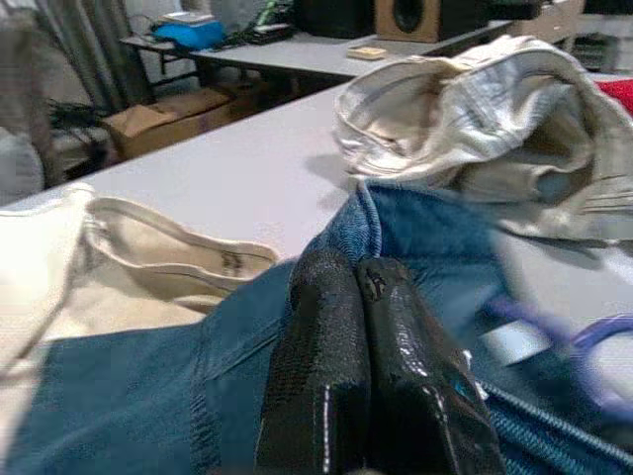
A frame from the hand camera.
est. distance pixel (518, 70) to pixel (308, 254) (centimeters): 30
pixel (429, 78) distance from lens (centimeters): 43
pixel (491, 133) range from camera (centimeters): 32
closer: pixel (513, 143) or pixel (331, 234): pixel (331, 234)
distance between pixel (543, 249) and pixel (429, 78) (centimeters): 21
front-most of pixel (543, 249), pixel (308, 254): pixel (308, 254)
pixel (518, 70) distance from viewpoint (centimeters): 31
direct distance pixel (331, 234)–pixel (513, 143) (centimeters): 27
